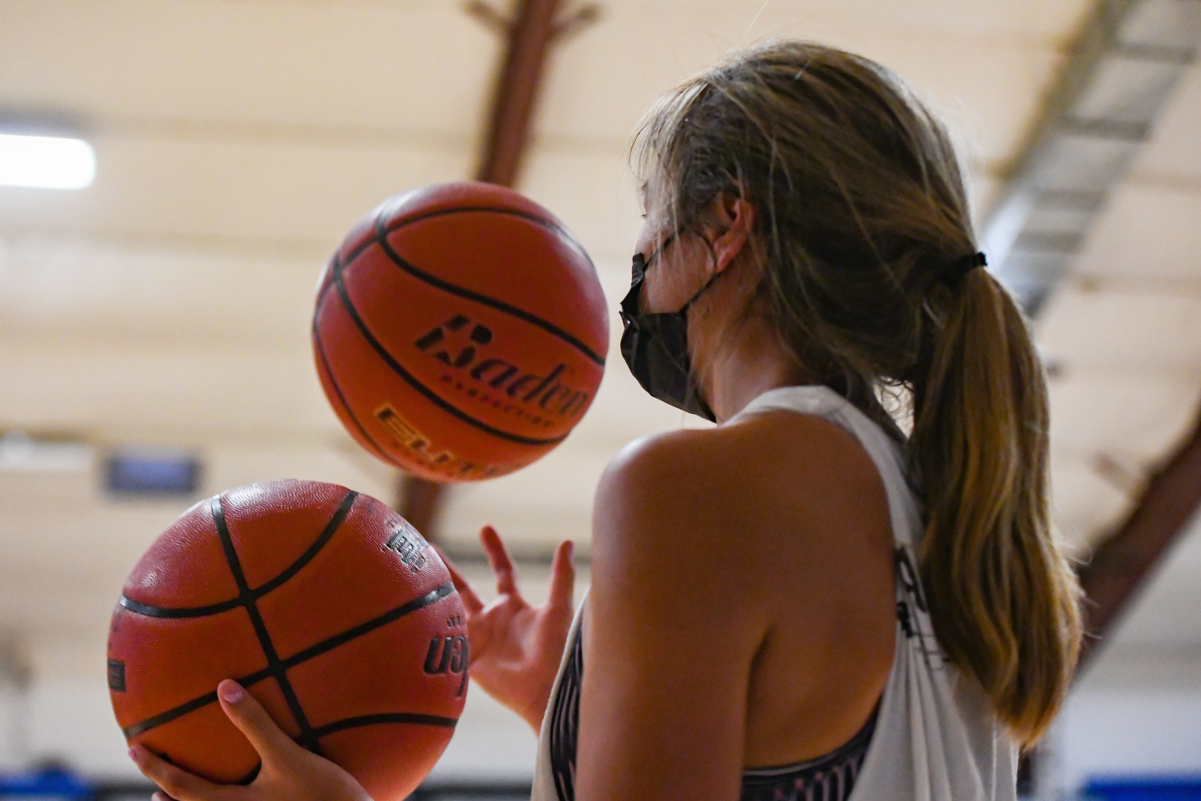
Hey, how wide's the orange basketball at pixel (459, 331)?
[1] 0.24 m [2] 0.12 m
1
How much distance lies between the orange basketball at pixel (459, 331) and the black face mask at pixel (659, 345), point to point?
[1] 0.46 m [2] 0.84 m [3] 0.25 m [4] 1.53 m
3
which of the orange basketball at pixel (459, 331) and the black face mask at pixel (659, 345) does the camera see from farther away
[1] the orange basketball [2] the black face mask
1
